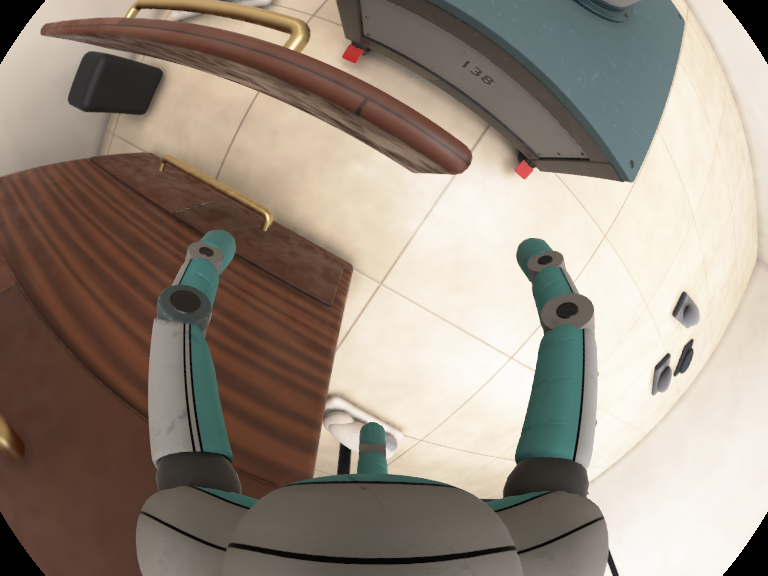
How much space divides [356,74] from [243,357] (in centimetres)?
52.8

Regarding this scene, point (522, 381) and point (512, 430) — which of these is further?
point (512, 430)

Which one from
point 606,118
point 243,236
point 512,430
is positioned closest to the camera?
point 606,118

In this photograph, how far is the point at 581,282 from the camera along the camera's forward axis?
2.010 feet

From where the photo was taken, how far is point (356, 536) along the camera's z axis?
1.8 centimetres

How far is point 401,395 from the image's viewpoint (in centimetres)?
75.1

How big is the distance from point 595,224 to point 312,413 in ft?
2.494

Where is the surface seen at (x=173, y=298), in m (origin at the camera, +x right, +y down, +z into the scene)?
(-0.074, 0.004, 0.074)

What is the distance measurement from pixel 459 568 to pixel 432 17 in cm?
37.5

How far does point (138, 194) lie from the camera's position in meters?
0.283

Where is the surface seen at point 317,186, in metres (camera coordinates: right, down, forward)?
(-0.135, -0.206, 0.506)

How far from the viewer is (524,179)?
0.463m

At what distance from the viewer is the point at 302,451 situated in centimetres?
17.3

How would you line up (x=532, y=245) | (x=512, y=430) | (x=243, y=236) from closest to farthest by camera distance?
1. (x=532, y=245)
2. (x=243, y=236)
3. (x=512, y=430)

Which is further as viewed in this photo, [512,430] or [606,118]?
[512,430]

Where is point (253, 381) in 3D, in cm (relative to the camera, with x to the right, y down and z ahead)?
(-11.2, 8.0, 20.1)

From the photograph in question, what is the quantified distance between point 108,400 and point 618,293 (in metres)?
1.081

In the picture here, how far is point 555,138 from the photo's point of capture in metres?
0.293

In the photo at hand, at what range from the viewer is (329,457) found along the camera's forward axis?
35.66 inches

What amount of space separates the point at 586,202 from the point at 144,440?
0.842m

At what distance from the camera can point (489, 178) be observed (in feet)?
1.655

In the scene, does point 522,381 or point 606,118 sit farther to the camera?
point 522,381

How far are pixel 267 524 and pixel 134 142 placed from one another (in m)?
0.859
